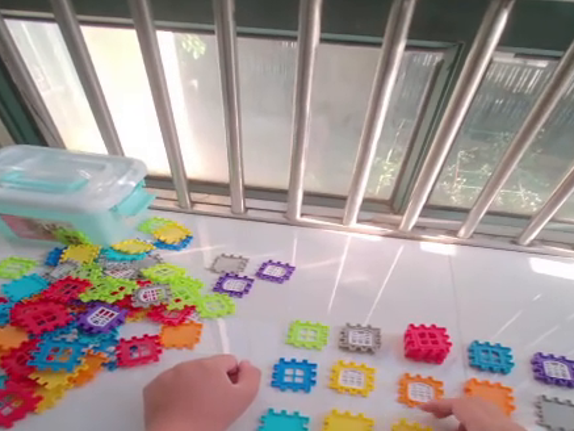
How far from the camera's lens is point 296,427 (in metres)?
0.371

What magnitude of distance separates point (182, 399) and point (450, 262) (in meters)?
0.502

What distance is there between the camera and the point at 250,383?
15.66 inches

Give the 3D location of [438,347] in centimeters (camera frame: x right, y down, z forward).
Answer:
(18.6, 21.1, 45.8)

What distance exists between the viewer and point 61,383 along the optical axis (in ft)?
1.350

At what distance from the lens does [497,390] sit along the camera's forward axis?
422mm

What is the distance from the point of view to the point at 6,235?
0.680 m

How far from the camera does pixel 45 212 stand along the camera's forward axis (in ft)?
1.941

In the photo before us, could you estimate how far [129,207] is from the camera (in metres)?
0.636

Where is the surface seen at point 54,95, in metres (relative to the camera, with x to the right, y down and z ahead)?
(-0.981, -0.632, 1.959)

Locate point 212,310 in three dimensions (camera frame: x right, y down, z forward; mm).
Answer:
(-101, 171, 531)

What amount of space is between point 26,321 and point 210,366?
0.260m

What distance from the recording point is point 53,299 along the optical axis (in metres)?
0.521

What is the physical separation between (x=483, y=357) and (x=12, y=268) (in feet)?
2.249

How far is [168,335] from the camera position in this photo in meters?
0.488
